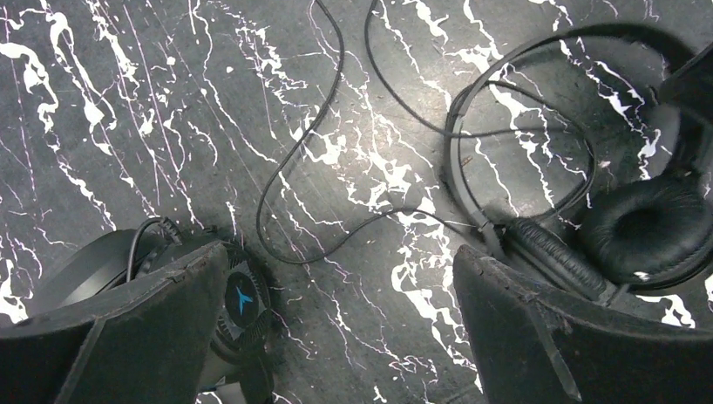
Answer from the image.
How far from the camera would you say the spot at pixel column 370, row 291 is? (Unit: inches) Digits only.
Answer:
11.6
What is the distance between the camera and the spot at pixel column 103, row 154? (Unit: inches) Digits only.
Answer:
11.9
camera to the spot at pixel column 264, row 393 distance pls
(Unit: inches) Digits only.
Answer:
10.4
